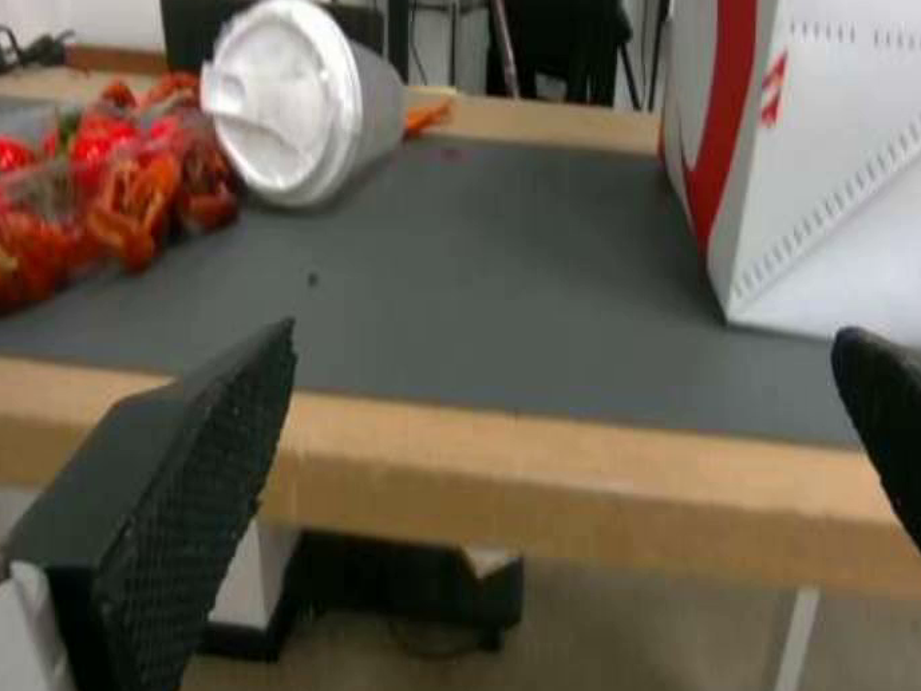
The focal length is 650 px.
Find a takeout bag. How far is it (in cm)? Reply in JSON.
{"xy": [904, 125], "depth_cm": 25.8}
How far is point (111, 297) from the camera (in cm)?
27.8
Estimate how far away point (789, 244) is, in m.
0.27
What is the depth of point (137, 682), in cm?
7.2
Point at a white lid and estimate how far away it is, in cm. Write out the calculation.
Position in the image: (279, 81)
Edges: (219, 139), (355, 66)
Size in pixels = √((355 − 219)² + (139 − 66)²) = 154 px
Real size ≈ 8.6 cm
Distance from the camera = focal length × real size ÷ size in pixels = 650 × 8.6 ÷ 154 = 36.3 cm
